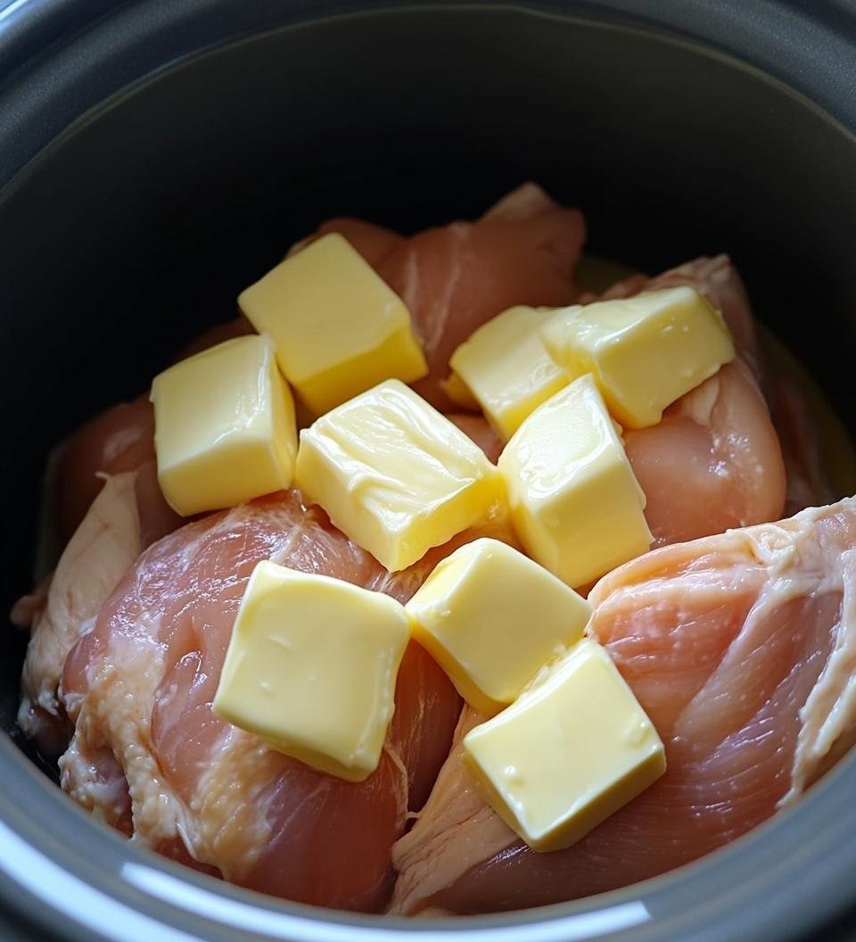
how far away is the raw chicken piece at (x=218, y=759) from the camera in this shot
Depth: 0.306m.
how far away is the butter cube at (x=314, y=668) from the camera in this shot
Depth: 0.297m.
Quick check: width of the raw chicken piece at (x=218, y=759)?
I'd say 0.082m.
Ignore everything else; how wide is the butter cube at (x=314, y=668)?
0.038m
